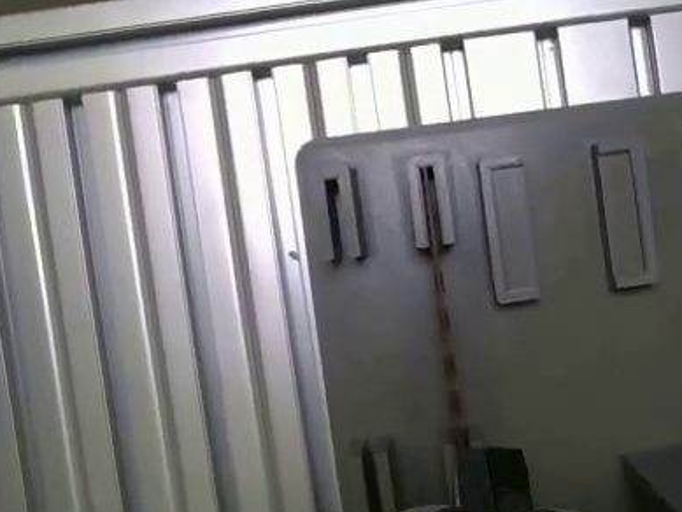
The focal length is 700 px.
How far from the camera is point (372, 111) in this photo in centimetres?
29.0

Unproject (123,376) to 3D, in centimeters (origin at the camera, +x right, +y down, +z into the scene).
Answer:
(-9.0, 5.0, 30.2)

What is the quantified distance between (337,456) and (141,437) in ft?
0.274

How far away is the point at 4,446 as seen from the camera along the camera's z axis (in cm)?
30.7

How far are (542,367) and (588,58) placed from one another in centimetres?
12.9

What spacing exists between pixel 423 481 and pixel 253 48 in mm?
192

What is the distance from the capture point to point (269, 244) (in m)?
0.295

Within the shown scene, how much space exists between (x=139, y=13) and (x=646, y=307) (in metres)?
0.241

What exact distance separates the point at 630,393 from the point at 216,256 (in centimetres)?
18.0

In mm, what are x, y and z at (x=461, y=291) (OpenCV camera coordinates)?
(49, 15, 277)

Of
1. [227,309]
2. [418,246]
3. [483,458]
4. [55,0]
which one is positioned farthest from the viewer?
[55,0]

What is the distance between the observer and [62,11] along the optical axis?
0.985ft

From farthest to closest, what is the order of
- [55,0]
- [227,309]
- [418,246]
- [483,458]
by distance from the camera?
[55,0], [227,309], [418,246], [483,458]

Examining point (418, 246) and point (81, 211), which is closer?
point (418, 246)

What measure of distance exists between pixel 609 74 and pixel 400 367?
0.149m

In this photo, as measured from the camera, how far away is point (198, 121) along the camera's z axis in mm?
298

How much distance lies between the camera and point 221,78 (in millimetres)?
297

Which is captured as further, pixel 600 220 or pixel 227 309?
pixel 227 309

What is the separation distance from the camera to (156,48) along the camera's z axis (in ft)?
0.990

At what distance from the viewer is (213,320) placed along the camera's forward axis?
297 millimetres

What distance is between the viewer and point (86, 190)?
30.6cm

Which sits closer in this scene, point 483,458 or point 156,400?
point 483,458

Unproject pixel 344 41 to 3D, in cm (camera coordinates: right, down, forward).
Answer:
(0.2, -8.9, 28.9)
